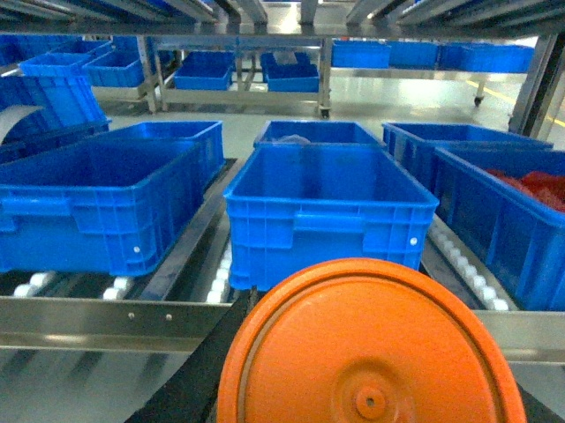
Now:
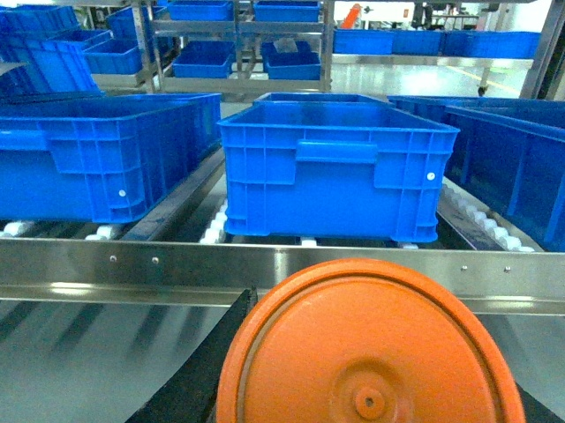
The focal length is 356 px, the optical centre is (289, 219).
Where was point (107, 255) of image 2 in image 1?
[125, 312]
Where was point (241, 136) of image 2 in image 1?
[244, 207]
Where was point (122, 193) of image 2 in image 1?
[136, 249]
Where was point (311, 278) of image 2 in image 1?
on the gripper
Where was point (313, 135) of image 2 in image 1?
[309, 207]
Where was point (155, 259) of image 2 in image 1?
[169, 316]
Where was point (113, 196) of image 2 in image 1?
[129, 252]
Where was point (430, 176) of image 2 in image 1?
[413, 241]
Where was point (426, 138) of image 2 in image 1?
[409, 211]
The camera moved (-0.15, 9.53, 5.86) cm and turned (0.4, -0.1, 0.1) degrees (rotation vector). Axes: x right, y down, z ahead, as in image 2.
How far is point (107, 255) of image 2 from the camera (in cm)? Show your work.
In image 1: (125, 312)
Lens distortion: small
With the camera's turn undone = (125, 312) rotated by (-0.4, 0.1, -0.1) degrees = (126, 315)
Disparity in y = 315 - 255 = 60 px
Pixels from centre = 315 - 219 = 96 px
Depth = (focal length × move down - pixels from centre × move ahead) / disparity = (356 × 9.53 - 96 × 5.86) / 60 = (3392.68 - 562.56) / 60 = 2830.12 / 60 = 47.2 cm
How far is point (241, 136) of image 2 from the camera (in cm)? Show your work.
In image 1: (244, 207)
Lens distortion: small
With the camera's turn undone = (244, 207) rotated by (-0.4, 0.1, -0.1) degrees = (245, 210)
Disparity in y = 210 - 136 = 74 px
Pixels from centre = 210 - 219 = -9 px
Depth = (focal length × move down - pixels from centre × move ahead) / disparity = (356 × 9.53 - (-9) × 5.86) / 74 = (3392.68 - (-52.74)) / 74 = 3445.42 / 74 = 46.6 cm
